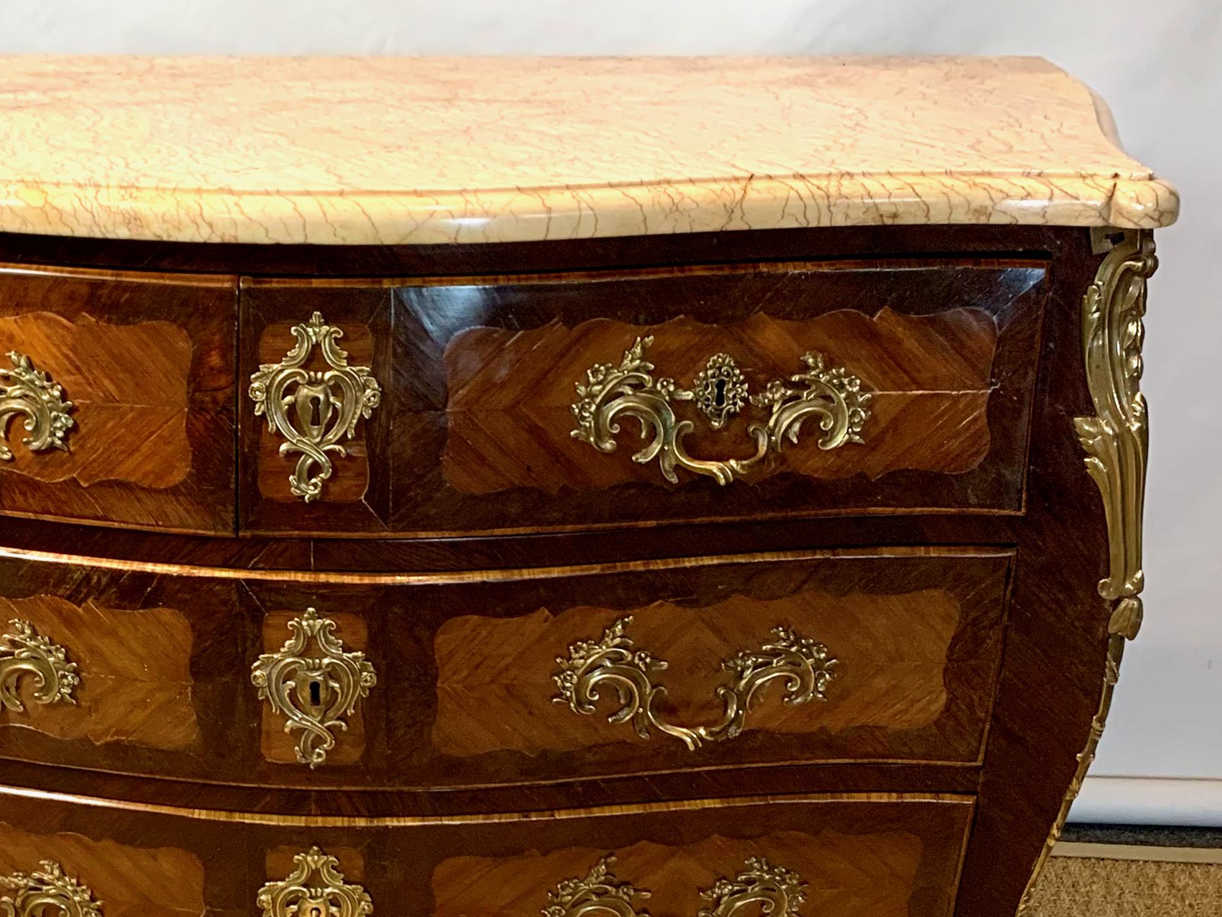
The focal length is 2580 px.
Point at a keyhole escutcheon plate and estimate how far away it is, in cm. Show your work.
Position in the image: (313, 403)
Edge pixels: (309, 501), (317, 313)
Size in the image = sqrt((317 - 309)**2 + (501 - 313)**2) = 188 px
Physical size ~ 13.8 cm
Depth = focal length * physical size / size in the image = 2580 * 13.8 / 188 = 189.4 cm
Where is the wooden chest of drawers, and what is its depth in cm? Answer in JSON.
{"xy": [347, 552], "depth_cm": 195.8}
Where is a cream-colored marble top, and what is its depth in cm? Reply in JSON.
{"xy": [345, 141], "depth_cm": 197.4}
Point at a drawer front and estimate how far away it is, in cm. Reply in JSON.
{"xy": [339, 663], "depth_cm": 198.9}
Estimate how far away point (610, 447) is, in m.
1.917
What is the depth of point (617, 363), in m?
1.901
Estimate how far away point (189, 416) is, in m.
1.917
